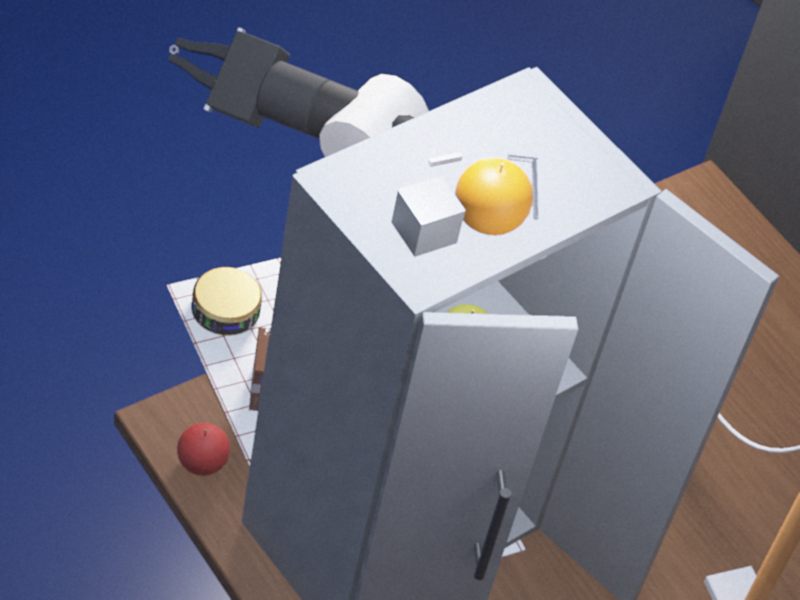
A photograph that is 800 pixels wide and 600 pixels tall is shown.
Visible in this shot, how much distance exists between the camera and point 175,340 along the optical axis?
3.292 metres

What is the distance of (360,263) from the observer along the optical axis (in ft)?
5.998

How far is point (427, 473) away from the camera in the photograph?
1957mm

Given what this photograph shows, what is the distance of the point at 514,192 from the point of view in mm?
1810

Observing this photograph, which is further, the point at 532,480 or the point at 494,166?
the point at 532,480

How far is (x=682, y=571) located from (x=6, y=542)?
1119 millimetres

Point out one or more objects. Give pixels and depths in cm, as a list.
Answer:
- hex key (534, 179): 190.0 cm

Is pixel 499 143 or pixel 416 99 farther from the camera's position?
pixel 416 99

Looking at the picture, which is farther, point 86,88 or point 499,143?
point 86,88

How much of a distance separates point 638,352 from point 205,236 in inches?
59.20

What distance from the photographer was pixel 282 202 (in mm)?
3513

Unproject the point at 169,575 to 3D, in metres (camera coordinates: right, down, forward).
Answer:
(-0.339, 0.405, 3.014)

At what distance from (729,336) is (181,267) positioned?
1.598 meters

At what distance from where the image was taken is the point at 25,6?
372.8cm

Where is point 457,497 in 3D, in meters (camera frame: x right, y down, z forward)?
(0.056, 0.192, 1.993)

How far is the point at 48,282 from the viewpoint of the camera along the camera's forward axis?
333.0 cm

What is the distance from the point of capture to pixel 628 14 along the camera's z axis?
3948 millimetres

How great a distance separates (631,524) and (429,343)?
0.517 metres
